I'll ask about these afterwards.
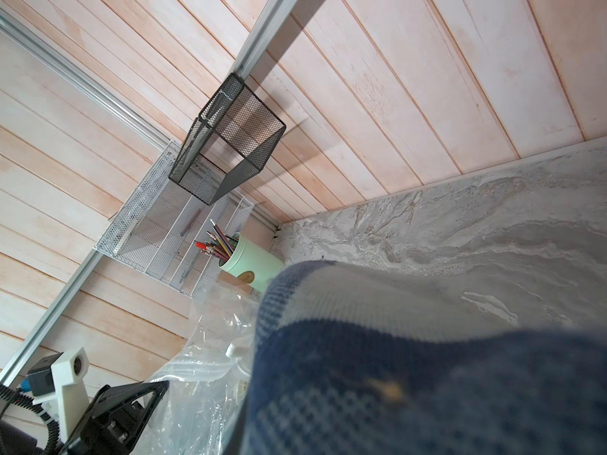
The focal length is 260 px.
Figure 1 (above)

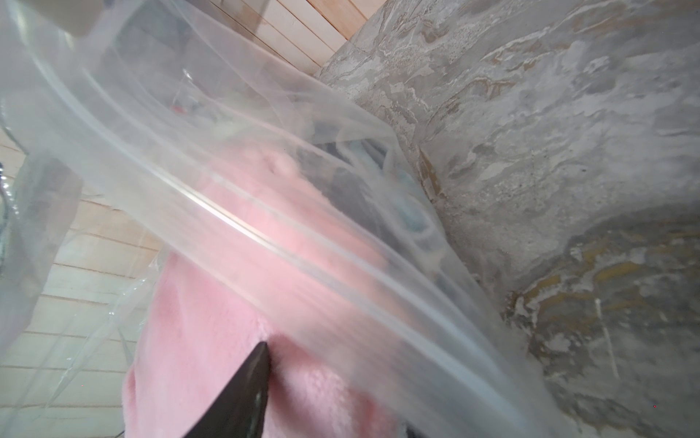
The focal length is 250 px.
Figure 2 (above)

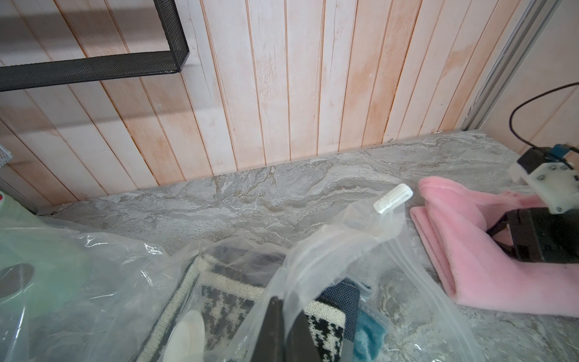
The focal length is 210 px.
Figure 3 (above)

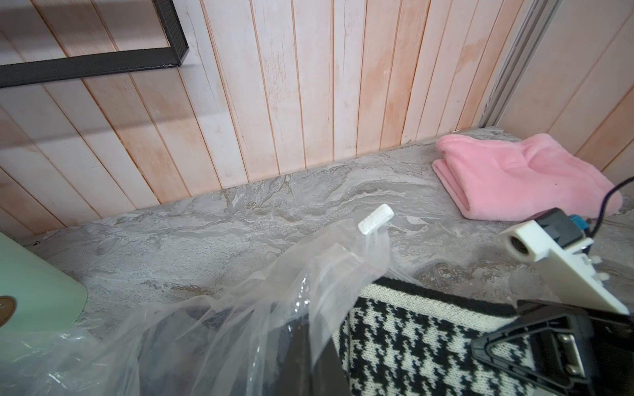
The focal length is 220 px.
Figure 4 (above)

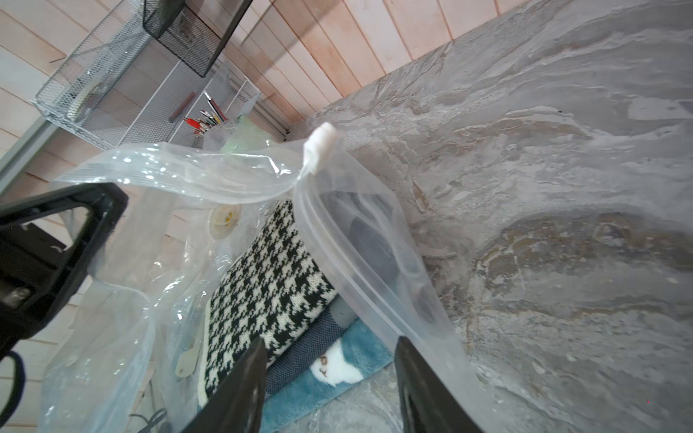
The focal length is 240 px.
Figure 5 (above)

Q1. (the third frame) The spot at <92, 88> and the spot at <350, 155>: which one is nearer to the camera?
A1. spot at <92, 88>

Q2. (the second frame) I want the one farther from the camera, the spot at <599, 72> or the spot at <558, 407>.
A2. spot at <599, 72>

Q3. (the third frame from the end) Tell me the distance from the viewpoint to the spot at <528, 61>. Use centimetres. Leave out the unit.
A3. 50.4

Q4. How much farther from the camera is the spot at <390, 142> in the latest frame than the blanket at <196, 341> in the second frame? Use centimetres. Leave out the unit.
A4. 26.9

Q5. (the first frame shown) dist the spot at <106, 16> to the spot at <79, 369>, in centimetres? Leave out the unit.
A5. 61.5

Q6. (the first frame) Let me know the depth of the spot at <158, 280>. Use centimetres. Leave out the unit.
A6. 66.7

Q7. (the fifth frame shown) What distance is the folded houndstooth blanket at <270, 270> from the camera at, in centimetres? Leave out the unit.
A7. 29.6

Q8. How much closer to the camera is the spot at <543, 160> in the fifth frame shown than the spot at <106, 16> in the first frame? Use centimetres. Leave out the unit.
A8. 26.6

